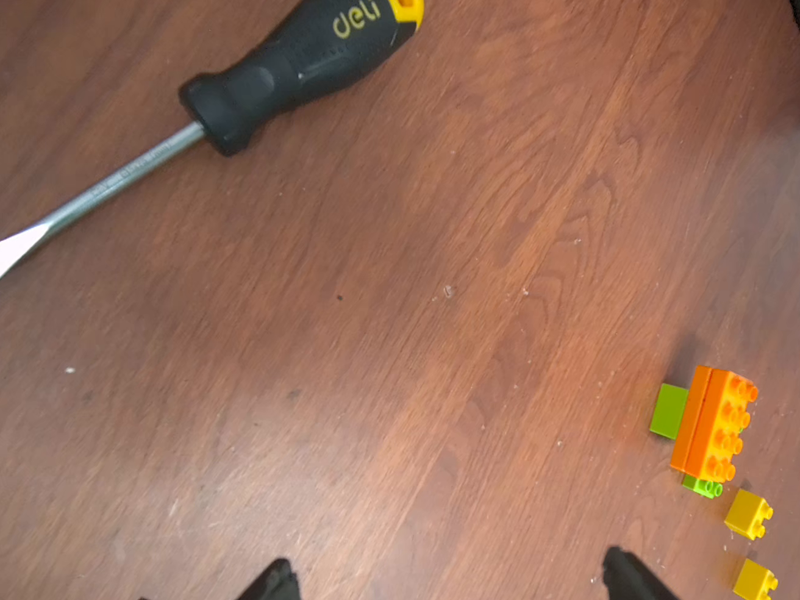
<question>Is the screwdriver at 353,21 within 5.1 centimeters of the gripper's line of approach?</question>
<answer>No.</answer>
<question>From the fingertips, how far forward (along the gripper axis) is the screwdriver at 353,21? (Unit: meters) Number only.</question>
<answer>0.101</answer>
